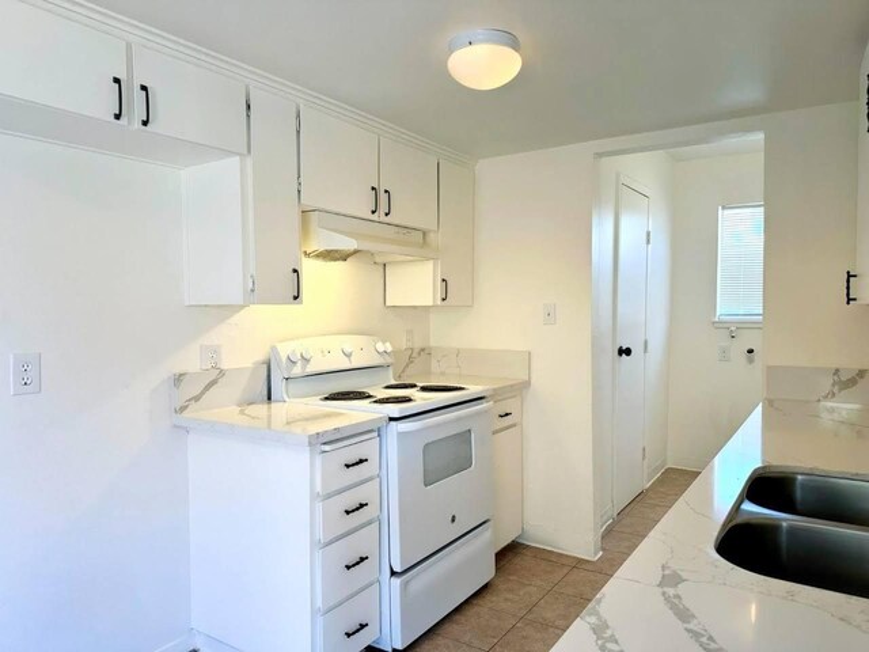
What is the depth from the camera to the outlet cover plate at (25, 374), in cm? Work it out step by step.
Edge pixels: (25, 352), (25, 395)
Real span across the line of sight ≈ 13.2 cm
Span in the image = 395 − 352 = 43 px
Focal length ≈ 590 px
Distance from the camera = focal length × real span / span in the image = 590 × 13.2 / 43 = 181.1 cm
